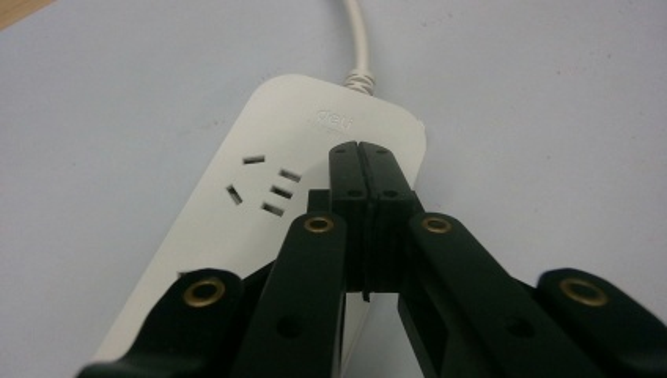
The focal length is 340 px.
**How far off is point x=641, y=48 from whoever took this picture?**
163 mm

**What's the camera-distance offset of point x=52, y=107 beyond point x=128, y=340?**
79 mm

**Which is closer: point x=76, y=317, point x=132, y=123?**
Point x=76, y=317

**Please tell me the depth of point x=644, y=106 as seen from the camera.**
152 mm

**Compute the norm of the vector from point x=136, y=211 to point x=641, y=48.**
250 mm

